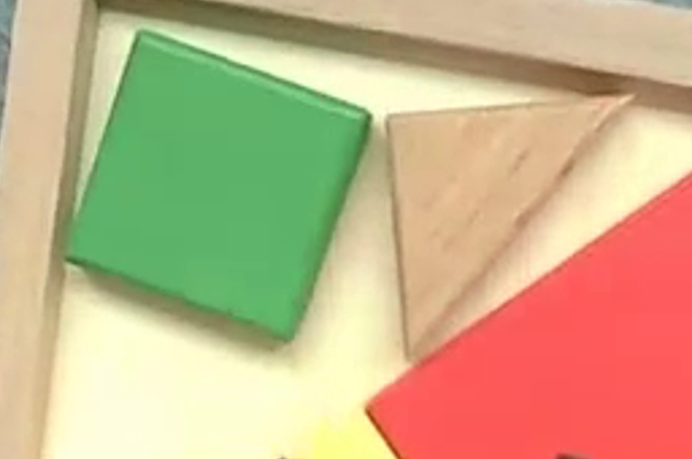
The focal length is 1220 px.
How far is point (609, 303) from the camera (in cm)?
17.1
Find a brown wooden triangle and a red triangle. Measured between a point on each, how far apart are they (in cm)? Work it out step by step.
Brown wooden triangle: at (474, 168), depth ≈ 16.9 cm
Red triangle: at (593, 365), depth ≈ 17.2 cm
Gap across the image ≈ 3.2 cm
Depth gap = 17.2 - 16.9 = 0.3 cm
Distance = sqrt(gap across the image^2 + depth gap^2) = sqrt(3.2^2 + 0.3^2) = 3.2 cm
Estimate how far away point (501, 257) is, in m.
0.173
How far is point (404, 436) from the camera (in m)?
0.176
